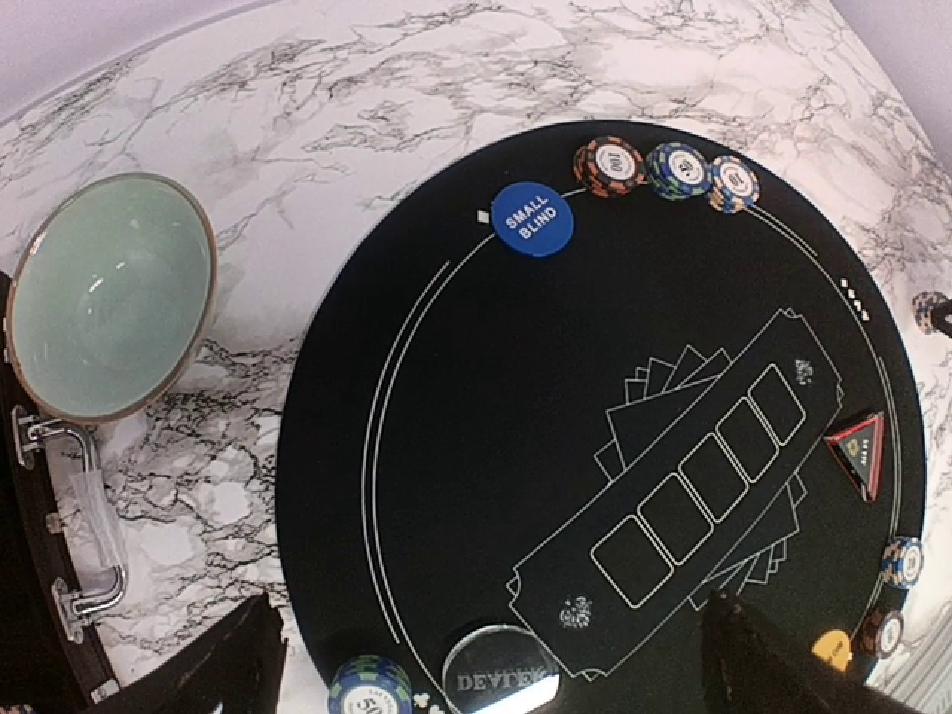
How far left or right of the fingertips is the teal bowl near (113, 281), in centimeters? left: 19.3 centimeters
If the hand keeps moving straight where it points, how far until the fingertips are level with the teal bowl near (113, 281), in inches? around 5.7 inches
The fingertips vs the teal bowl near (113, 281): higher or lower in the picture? lower
